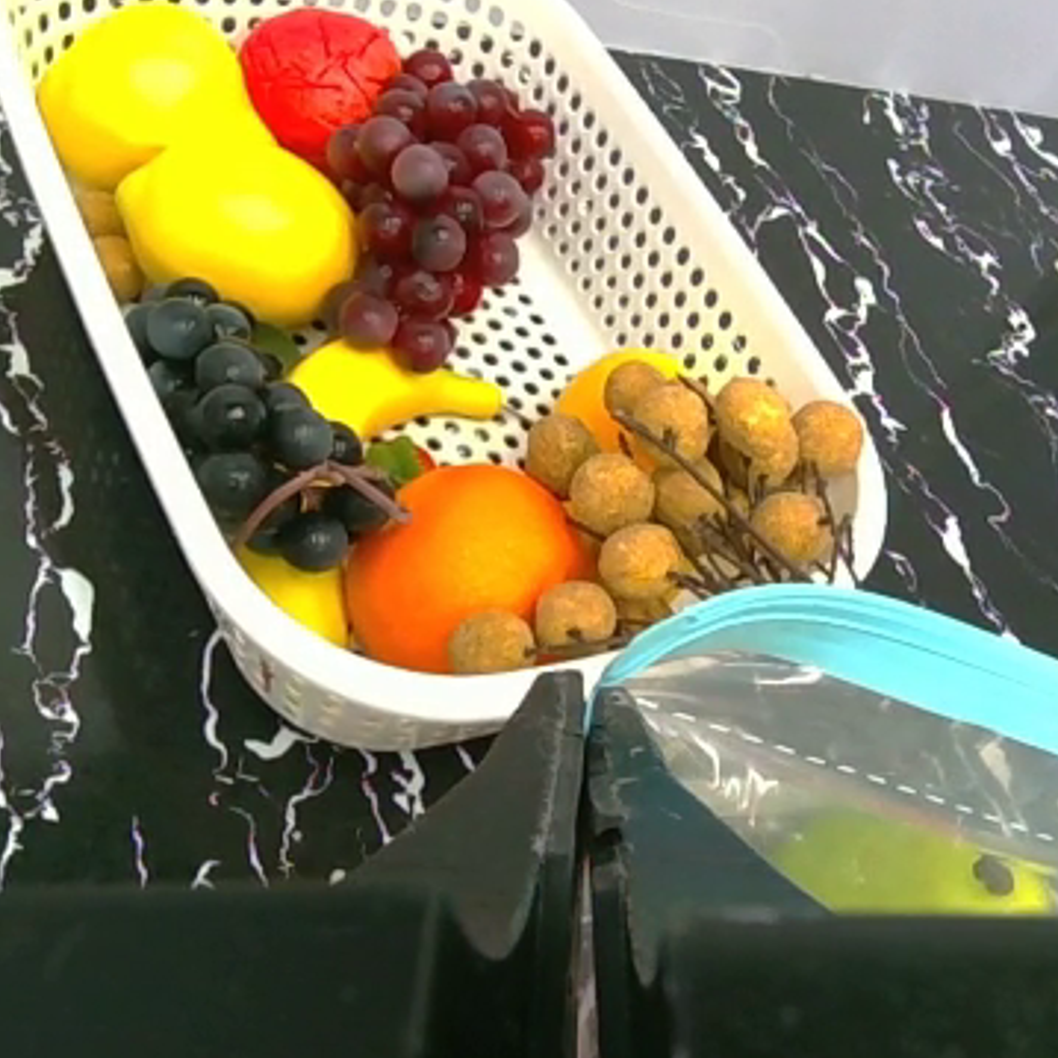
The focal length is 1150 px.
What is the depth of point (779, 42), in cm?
69.5
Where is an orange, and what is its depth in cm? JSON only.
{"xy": [487, 543], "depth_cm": 33.4}
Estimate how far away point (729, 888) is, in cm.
8.4
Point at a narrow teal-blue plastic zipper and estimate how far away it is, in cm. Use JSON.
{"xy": [912, 655], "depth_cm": 15.6}
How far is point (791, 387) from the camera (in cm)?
42.6
